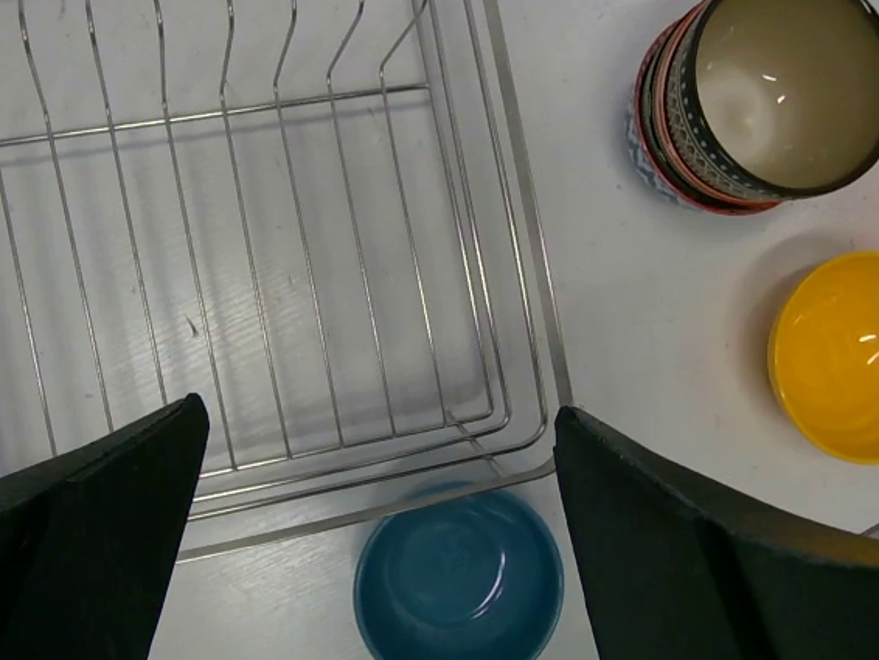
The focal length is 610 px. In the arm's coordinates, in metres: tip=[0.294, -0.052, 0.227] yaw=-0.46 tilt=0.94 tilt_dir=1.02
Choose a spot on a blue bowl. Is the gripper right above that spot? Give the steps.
Blue bowl: at (458, 589)
Where the gripper would land: (350, 394)
Gap right in the image ~ 0.066 m
Gap up in the image ~ -0.118 m
Image right, in the arm's axes = (cos(yaw), sin(yaw)) = (cos(-0.46), sin(-0.46)) = (0.896, -0.444)
Image up, in the arm's axes = (-sin(yaw), cos(yaw)) = (0.444, 0.896)
Move = gap right * image right + gap up * image up = 0.066 * (0.896, -0.444) + (-0.118) * (0.444, 0.896) = (0.007, -0.135) m
Target = tip + move = (0.294, -0.052) + (0.007, -0.135) = (0.301, -0.187) m
Distance to move = sqrt(0.007**2 + (-0.135)**2) = 0.135 m
Lined up (within 0.02 m)? 0.135 >= 0.02, so no
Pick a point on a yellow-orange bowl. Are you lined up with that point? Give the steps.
Yellow-orange bowl: at (834, 348)
Where the gripper would land: (350, 394)
Gap right in the image ~ 0.308 m
Gap up in the image ~ 0.031 m
Image right, in the arm's axes = (cos(yaw), sin(yaw)) = (cos(-0.46), sin(-0.46)) = (0.896, -0.444)
Image up, in the arm's axes = (-sin(yaw), cos(yaw)) = (0.444, 0.896)
Move = gap right * image right + gap up * image up = 0.308 * (0.896, -0.444) + 0.031 * (0.444, 0.896) = (0.290, -0.109) m
Target = tip + move = (0.294, -0.052) + (0.290, -0.109) = (0.584, -0.161) m
Distance to move = sqrt(0.290**2 + (-0.109)**2) = 0.310 m
Lined up (within 0.02 m)? 0.310 >= 0.02, so no
